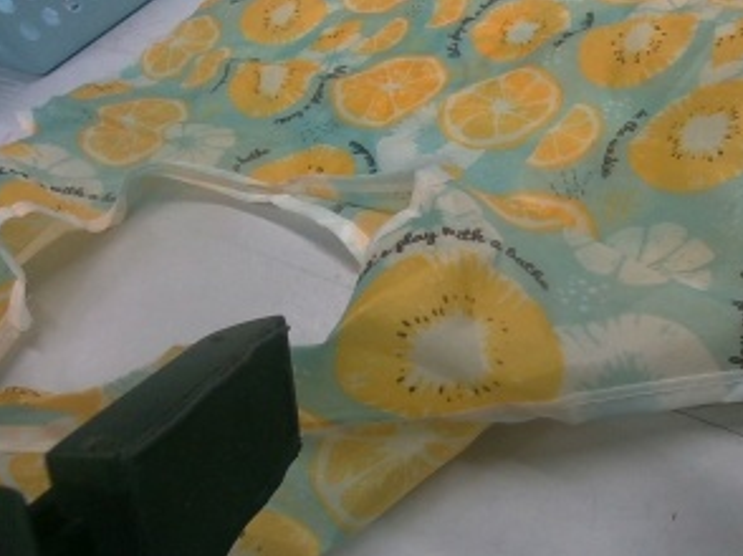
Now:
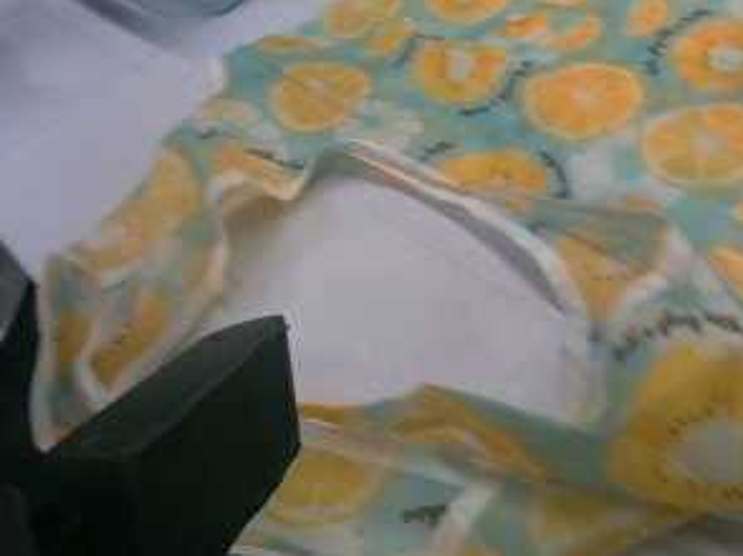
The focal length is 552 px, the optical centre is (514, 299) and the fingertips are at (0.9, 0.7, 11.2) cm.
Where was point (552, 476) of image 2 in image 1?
[320, 417]
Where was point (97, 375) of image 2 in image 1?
out of view
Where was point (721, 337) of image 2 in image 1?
[457, 245]
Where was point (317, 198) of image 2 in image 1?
[136, 226]
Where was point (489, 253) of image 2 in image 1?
[302, 243]
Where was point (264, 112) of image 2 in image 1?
[73, 152]
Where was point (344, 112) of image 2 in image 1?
[159, 140]
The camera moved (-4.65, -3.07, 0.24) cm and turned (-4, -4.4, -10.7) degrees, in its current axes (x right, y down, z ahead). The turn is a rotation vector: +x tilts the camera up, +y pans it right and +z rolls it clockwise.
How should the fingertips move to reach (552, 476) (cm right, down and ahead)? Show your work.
Match in image 1: (320, 417)
Lens distortion: small
With the camera's turn undone = (320, 417) rotated by (4, 4.4, 10.7) degrees = (354, 342)
Disparity in x = 354 − 552 = -198 px
Pixels from centre = 354 − 514 = -160 px
Depth = (focal length × move right − pixels from centre × move ahead) / disparity = (552 × (-4.65) − (-160) × 0.24) / (-198) = (-2566.8 − (-38.4)) / (-198) = -2528.4 / (-198) = 12.8 cm
Right of the camera = (x − centre x) × depth / focal length = (552 − 514) × 12.8 / 552 = 0.9 cm
Down from the camera = (y − centre y) × depth / focal length = (476 − 299) × 12.8 / 552 = 4.1 cm
From the fingertips = (right, down, depth) − fingertips = (0.9, 4.1, 12.8) − (0.9, 0.7, 11.2) = (0.0, 3.4, 1.6) cm
If I closed now, would that point be between the fingertips? no
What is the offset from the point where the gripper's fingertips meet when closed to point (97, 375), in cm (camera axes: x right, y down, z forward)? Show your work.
Match in image 1: out of view, so can't triangulate
Estimated depth ≈ 17.6 cm
Right of the camera ≈ -13.5 cm
Down from the camera ≈ 2.4 cm
From the fingertips = (right, down, depth) − fingertips = (-13.5, 2.4, 17.6) − (0.9, 0.7, 11.2) = (-14.4, 1.7, 6.4) cm
If I closed now, would that point be between the fingertips? no
